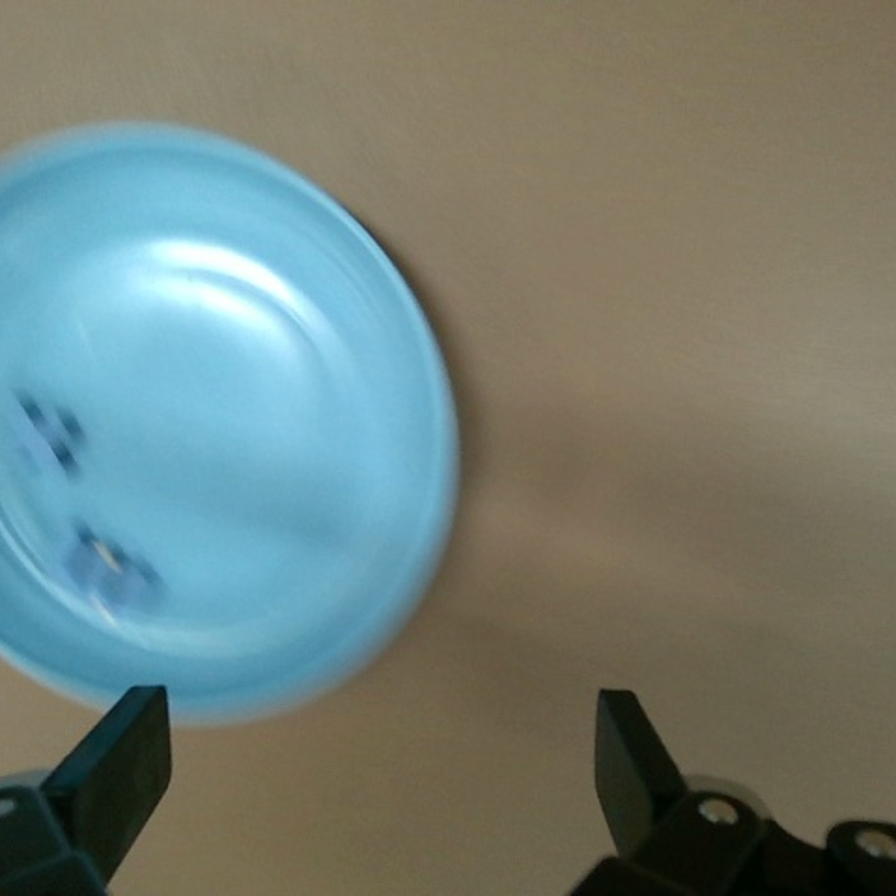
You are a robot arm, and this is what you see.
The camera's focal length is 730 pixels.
Query: Looking at the image, how far left or right of the fingertips is the blue plate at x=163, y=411? Use a full sentence.
Result: Laterally, the blue plate lies away from the gripper tips by 0.086m left.
Query: How far above or below the gripper's pointing line does the blue plate sit in the in-hand camera? Use a full sentence.
Result: In the gripper's frame, the blue plate sits relative to its pointing line, up or down, at 0.069m up.
Query: How far from the camera would you say the blue plate is? Use a full sentence.
Result: The range from the camera to the blue plate is 0.263m.
